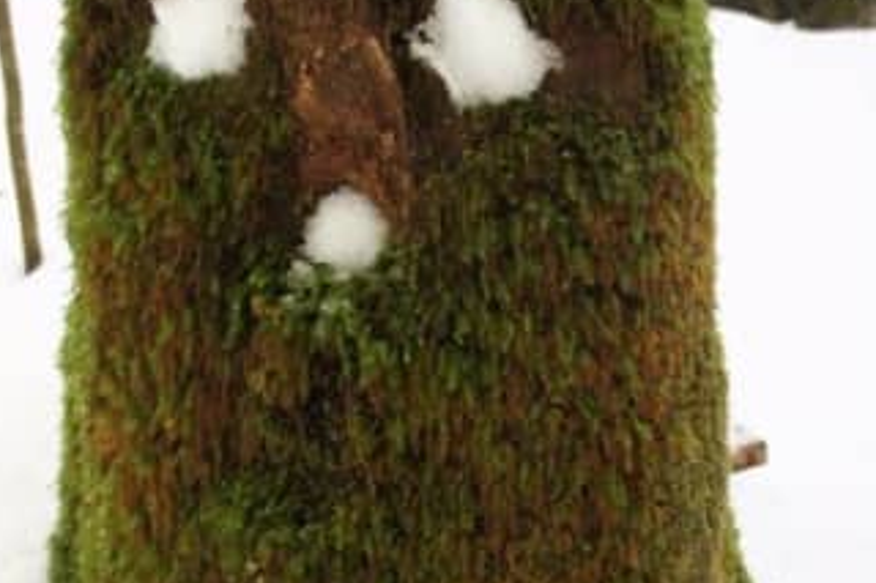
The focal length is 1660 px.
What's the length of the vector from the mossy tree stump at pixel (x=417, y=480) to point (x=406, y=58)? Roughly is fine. 9 inches
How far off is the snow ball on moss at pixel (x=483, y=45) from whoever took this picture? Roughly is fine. 34 inches
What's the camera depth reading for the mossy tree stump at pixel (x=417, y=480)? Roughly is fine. 36 inches
